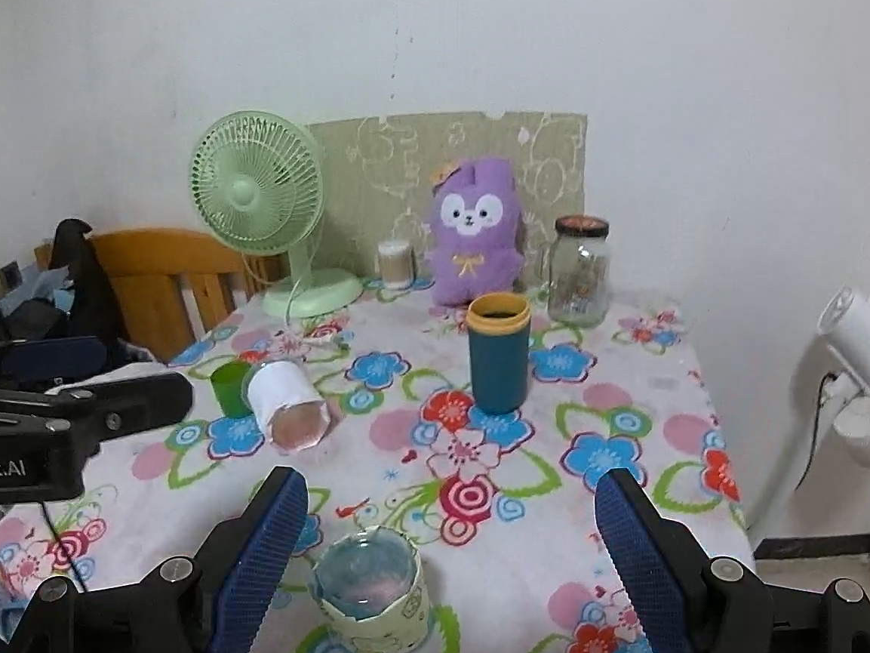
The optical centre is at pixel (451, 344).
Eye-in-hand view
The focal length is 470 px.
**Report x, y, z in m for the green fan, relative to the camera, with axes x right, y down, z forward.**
[-0.259, -0.241, 0.544]

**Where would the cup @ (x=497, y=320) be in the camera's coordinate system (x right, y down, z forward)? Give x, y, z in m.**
[0.042, -0.029, 0.411]

